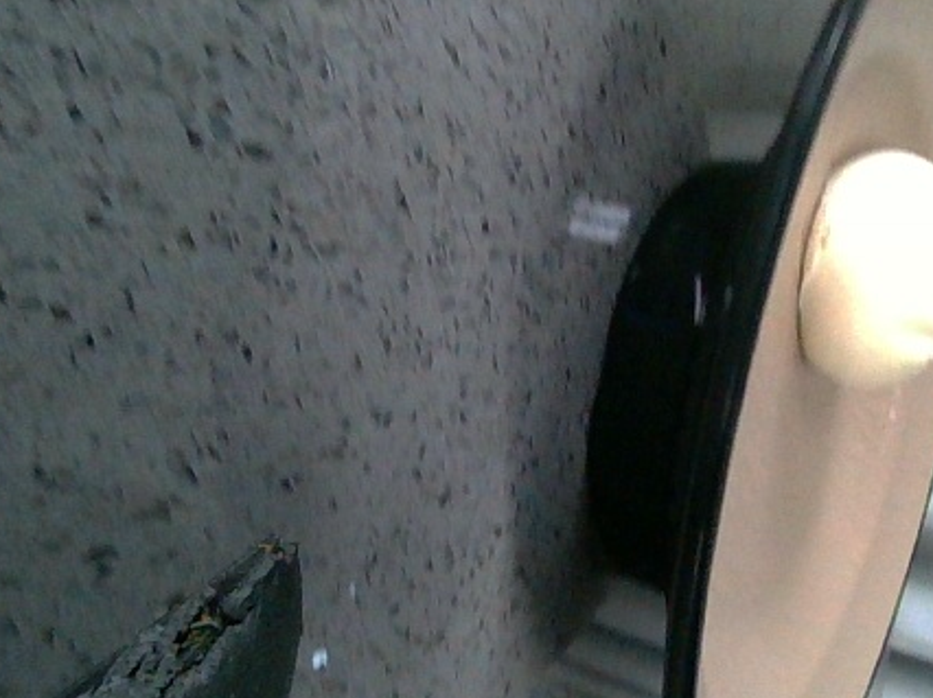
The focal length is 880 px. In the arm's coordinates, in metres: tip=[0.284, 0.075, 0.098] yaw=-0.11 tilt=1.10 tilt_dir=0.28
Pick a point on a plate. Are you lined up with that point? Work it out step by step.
Plate: at (787, 563)
Spot straight below the gripper: (323, 499)
Gap right in the picture ≈ 0.152 m
Gap up in the picture ≈ -0.057 m
Picture right, in the arm's axes = (cos(yaw), sin(yaw)) = (cos(-0.11), sin(-0.11)) = (0.994, -0.110)
Picture up, in the arm's axes = (-sin(yaw), cos(yaw)) = (0.110, 0.994)
Move = gap right × picture right + gap up × picture up = 0.152 × (0.994, -0.110) + (-0.057) × (0.110, 0.994) = (0.145, -0.073) m
Goal = tip + move = (0.284, 0.075) + (0.145, -0.073) = (0.429, 0.002) m
Length of the move = √(0.145² + (-0.073)²) = 0.162 m
Lined up (within 0.02 m)? 0.162 ≥ 0.02, so no
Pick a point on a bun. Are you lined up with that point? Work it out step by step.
Bun: at (890, 265)
Spot straight below the gripper: (323, 499)
Gap right in the picture ≈ 0.119 m
Gap up in the picture ≈ 0.031 m
Picture right, in the arm's axes = (cos(yaw), sin(yaw)) = (cos(-0.11), sin(-0.11)) = (0.994, -0.110)
Picture up, in the arm's axes = (-sin(yaw), cos(yaw)) = (0.110, 0.994)
Move = gap right × picture right + gap up × picture up = 0.119 × (0.994, -0.110) + 0.031 × (0.110, 0.994) = (0.122, 0.018) m
Goal = tip + move = (0.284, 0.075) + (0.122, 0.018) = (0.406, 0.093) m
Length of the move = √(0.122² + 0.018²) = 0.123 m
Lined up (within 0.02 m)? 0.123 ≥ 0.02, so no
